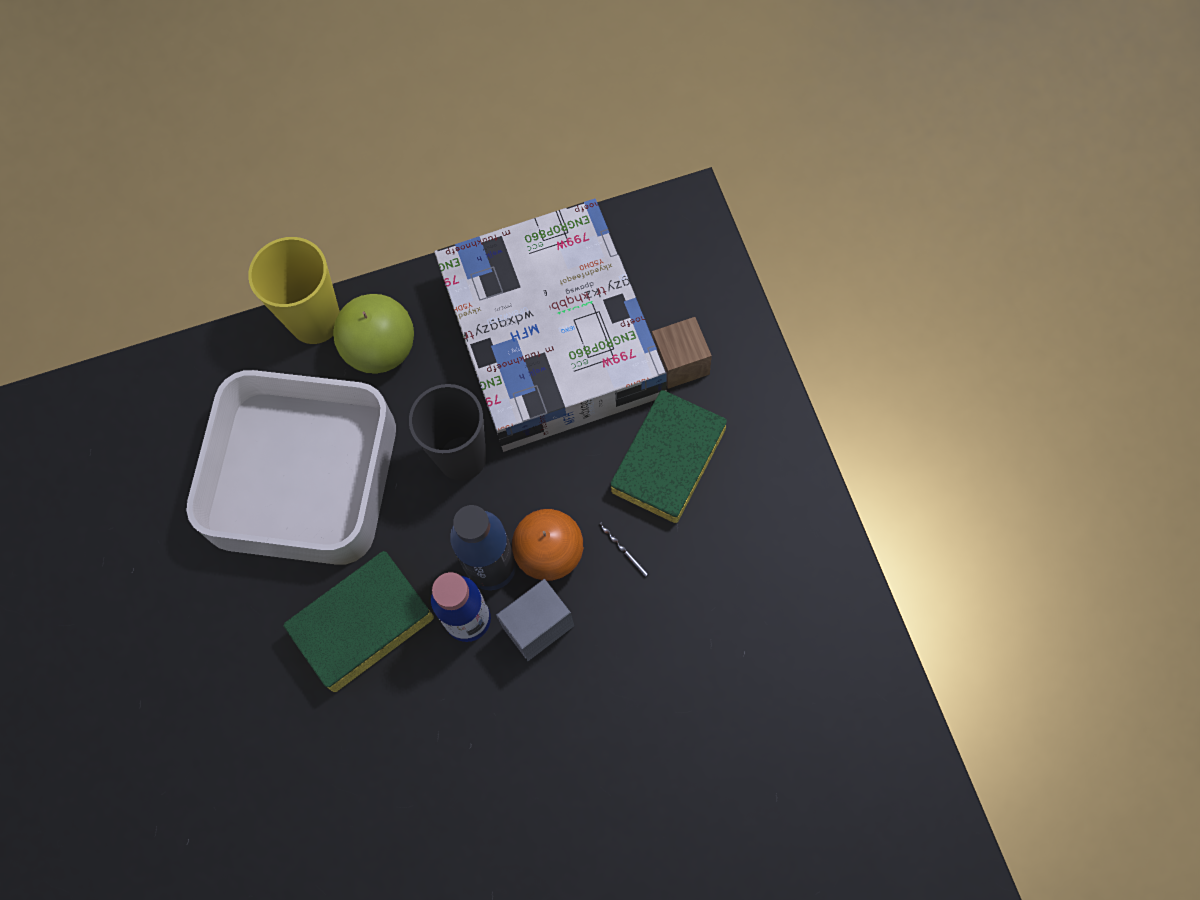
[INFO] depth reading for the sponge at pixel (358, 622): 1.2 m
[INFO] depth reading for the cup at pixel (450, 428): 1.2 m
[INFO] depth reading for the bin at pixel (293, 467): 1.3 m
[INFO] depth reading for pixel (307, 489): 1.2 m
